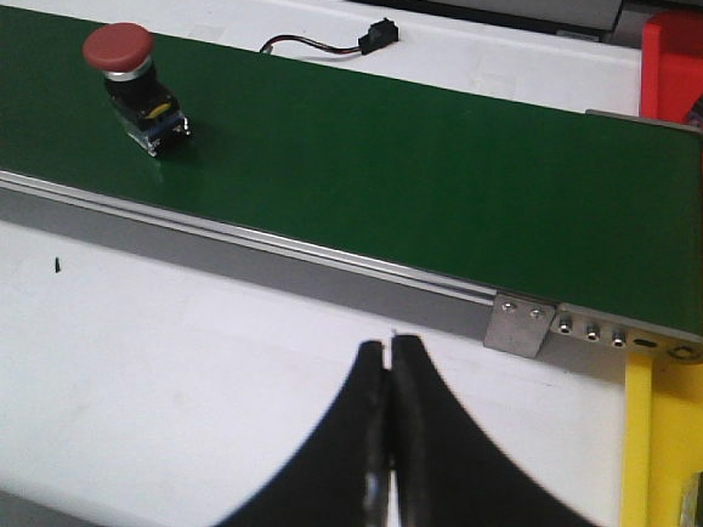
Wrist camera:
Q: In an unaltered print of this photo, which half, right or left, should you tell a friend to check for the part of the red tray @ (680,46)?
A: right
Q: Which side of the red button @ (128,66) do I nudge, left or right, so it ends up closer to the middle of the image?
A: left
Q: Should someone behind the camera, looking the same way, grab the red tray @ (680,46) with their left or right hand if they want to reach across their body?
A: left
